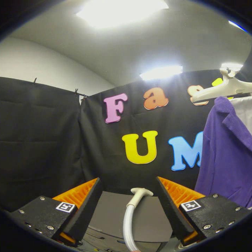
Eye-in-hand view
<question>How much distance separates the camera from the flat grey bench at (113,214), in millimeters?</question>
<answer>approximately 314 mm</answer>
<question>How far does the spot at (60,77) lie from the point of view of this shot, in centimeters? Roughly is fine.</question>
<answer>approximately 136 cm</answer>
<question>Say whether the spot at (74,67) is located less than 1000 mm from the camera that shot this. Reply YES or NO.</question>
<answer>NO</answer>
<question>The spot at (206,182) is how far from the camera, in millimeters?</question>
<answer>approximately 249 mm</answer>
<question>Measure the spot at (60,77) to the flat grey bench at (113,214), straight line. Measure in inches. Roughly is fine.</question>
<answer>approximately 73 in</answer>
